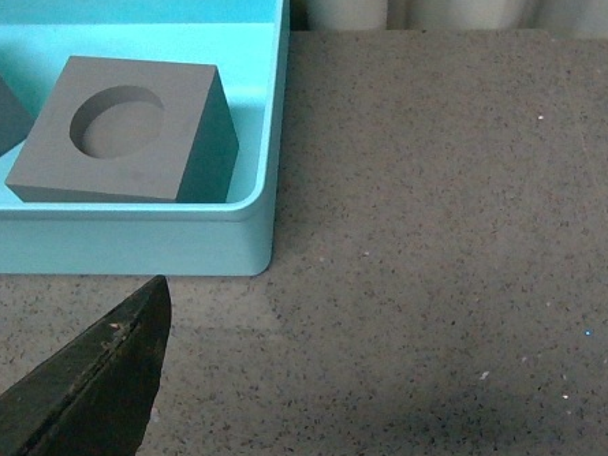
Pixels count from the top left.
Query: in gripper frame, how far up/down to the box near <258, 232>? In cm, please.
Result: Move the gripper 9.6 cm down.
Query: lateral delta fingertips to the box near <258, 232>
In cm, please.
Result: Estimate: 4.8 cm left.
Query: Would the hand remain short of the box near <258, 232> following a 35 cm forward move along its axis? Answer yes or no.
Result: no
